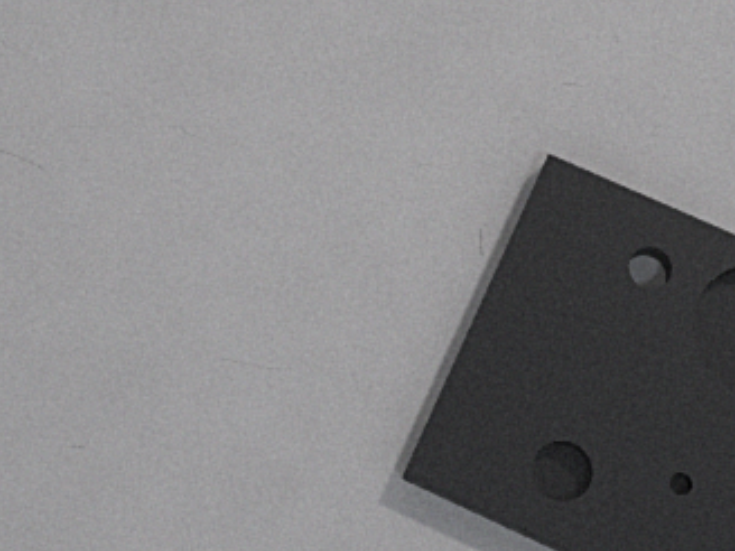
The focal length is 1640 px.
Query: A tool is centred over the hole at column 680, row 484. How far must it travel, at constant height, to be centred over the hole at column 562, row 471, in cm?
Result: 4.3
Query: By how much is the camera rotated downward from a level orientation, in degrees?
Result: 76
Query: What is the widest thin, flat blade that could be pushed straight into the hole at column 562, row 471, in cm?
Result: 2.2
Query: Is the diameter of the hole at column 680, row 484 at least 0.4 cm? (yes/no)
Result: Yes.
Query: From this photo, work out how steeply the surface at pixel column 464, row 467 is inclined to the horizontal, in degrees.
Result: 0
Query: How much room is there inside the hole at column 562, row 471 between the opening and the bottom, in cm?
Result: 0.8
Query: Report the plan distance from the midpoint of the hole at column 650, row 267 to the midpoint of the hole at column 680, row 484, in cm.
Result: 8.0
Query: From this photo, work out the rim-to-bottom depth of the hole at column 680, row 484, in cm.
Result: 0.6
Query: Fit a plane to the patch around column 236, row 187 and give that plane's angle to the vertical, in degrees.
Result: 90
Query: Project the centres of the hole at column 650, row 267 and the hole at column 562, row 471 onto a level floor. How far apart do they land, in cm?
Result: 8.4
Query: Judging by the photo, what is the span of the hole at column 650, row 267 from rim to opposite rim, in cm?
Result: 1.6
